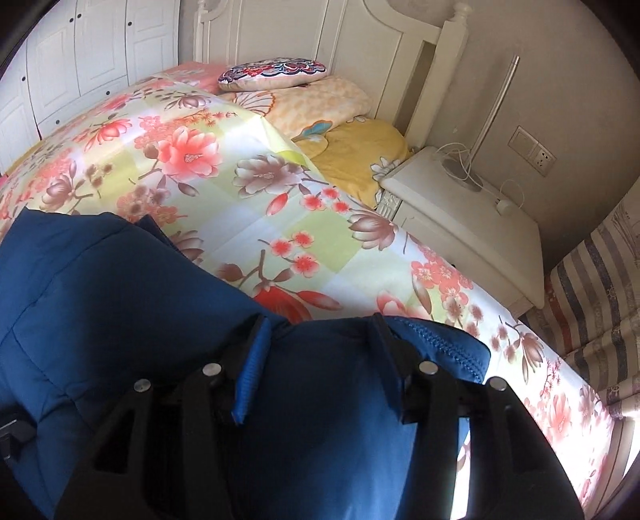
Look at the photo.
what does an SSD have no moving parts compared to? a spinning hard disk drive
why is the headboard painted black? it's not, it's white or cream
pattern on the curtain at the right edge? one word striped
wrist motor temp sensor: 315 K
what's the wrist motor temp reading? The wrist motor temp reads 315 K.
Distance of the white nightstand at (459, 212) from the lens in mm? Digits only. 533
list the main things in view bed, pillows, nightstand, lamp, wardrobe, outlet, curtain, blue fabric, gripper
